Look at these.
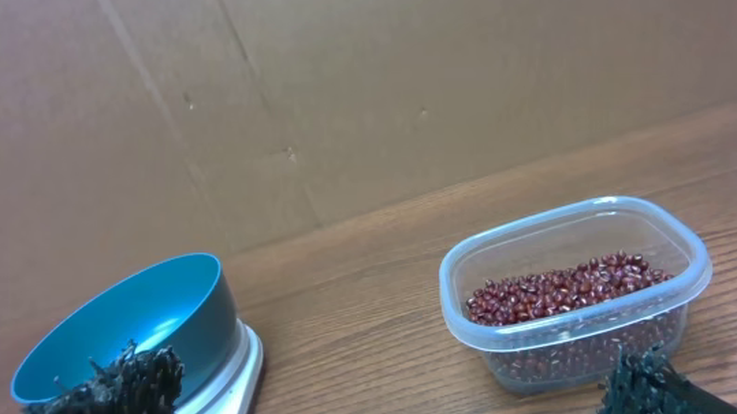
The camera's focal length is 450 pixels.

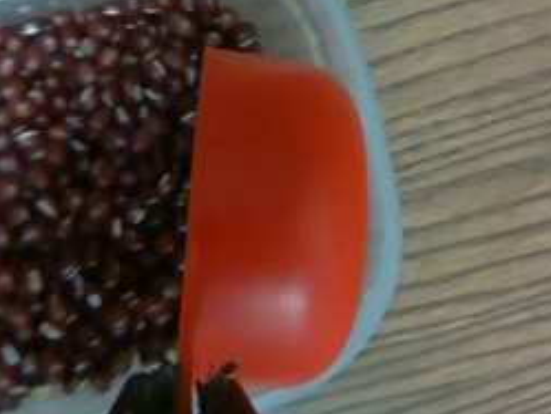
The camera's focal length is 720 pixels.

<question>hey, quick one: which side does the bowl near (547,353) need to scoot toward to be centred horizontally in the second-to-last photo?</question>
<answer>Left</answer>
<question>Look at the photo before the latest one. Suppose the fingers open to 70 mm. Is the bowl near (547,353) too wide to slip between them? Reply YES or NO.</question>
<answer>YES</answer>
